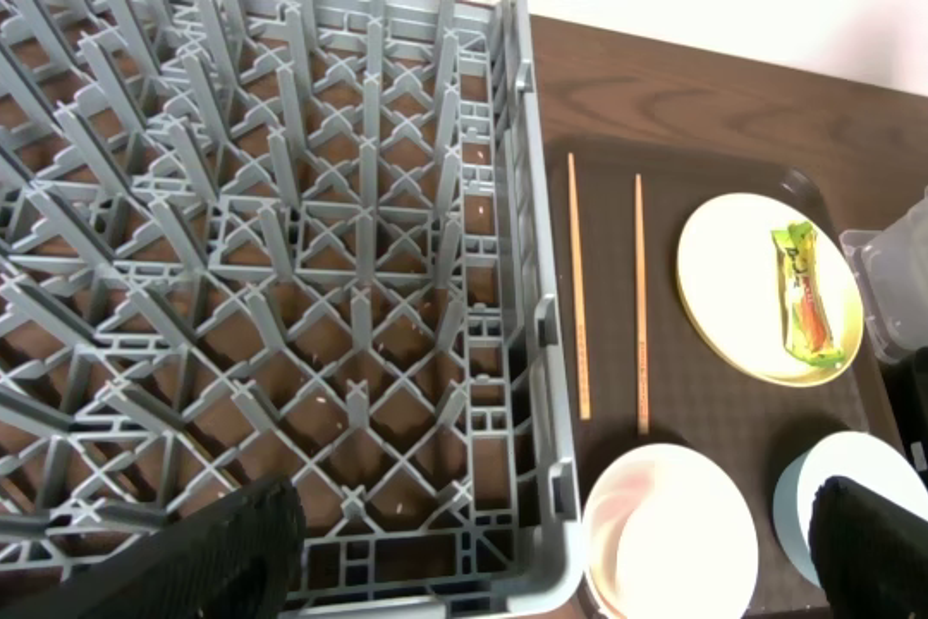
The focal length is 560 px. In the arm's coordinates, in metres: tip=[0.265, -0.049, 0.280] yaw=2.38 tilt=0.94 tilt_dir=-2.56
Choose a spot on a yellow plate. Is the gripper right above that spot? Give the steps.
Yellow plate: at (729, 275)
Spot straight below the gripper: (413, 558)
Gap right in the image ≈ 0.250 m
Gap up in the image ≈ 0.233 m
Image right, in the arm's axes = (cos(yaw), sin(yaw)) = (cos(2.38), sin(2.38)) = (-0.724, 0.690)
Image up, in the arm's axes = (-sin(yaw), cos(yaw)) = (-0.690, -0.724)
Move = gap right × image right + gap up × image up = 0.250 × (-0.724, 0.690) + 0.233 × (-0.690, -0.724) = (-0.342, 0.004) m
Goal = tip + move = (0.265, -0.049) + (-0.342, 0.004) = (-0.077, -0.045) m
Distance to move = √((-0.342)² + 0.004²) = 0.342 m
Lined up (within 0.02 m)? 0.342 ≥ 0.02, so no
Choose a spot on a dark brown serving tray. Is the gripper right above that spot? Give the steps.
Dark brown serving tray: at (748, 422)
Spot straight below the gripper: (413, 558)
Gap right in the image ≈ 0.251 m
Gap up in the image ≈ 0.103 m
Image right, in the arm's axes = (cos(yaw), sin(yaw)) = (cos(2.38), sin(2.38)) = (-0.724, 0.690)
Image up, in the arm's axes = (-sin(yaw), cos(yaw)) = (-0.690, -0.724)
Move = gap right × image right + gap up × image up = 0.251 × (-0.724, 0.690) + 0.103 × (-0.690, -0.724) = (-0.253, 0.099) m
Goal = tip + move = (0.265, -0.049) + (-0.253, 0.099) = (0.012, 0.050) m
Distance to move = √((-0.253)² + 0.099²) = 0.272 m
Lined up (within 0.02 m)? 0.272 ≥ 0.02, so no
